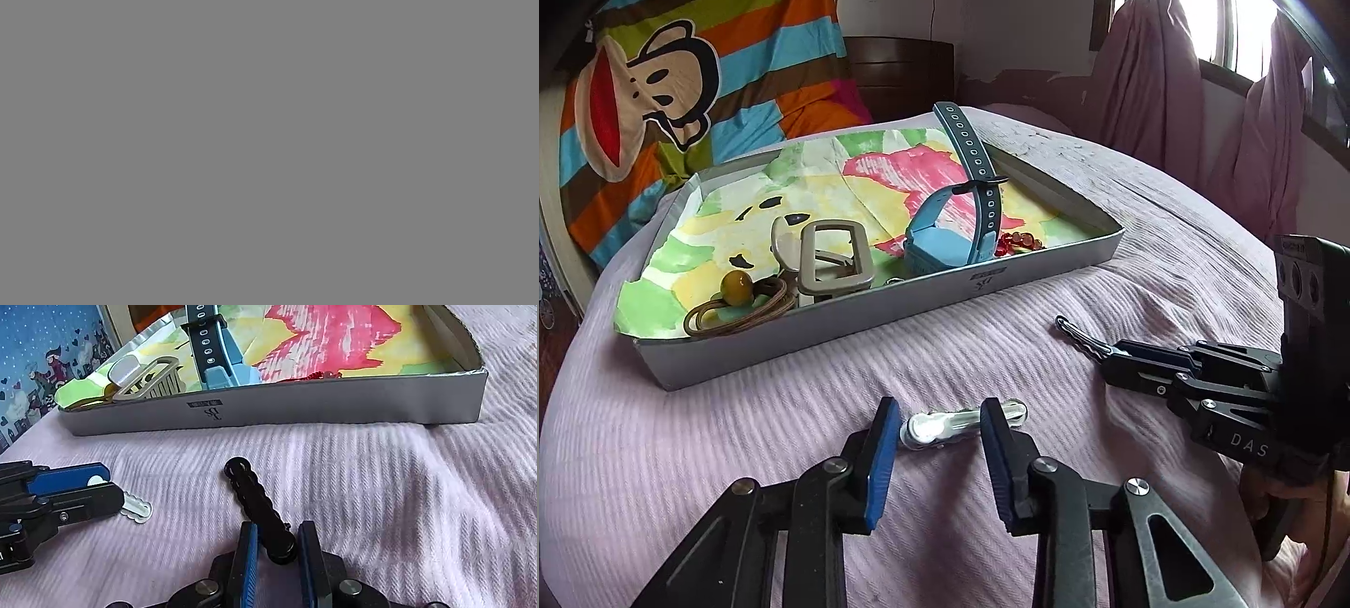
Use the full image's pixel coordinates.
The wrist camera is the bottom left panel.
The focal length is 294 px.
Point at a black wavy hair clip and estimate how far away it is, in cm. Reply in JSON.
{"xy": [260, 511], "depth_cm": 12.3}
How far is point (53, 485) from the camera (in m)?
0.146
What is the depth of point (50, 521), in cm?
10.8
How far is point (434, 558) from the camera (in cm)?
8.4
